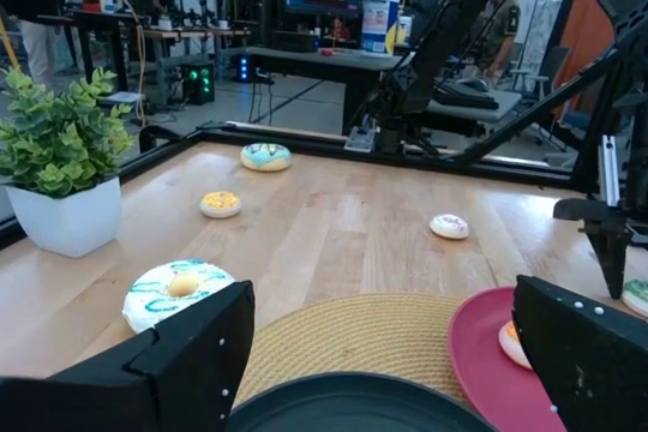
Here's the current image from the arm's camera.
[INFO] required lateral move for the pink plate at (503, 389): right
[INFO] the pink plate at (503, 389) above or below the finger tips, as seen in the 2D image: below
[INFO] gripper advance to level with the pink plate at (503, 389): 125mm
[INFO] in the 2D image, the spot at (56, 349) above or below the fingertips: below
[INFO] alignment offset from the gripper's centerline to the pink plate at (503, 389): right by 104mm, down by 155mm
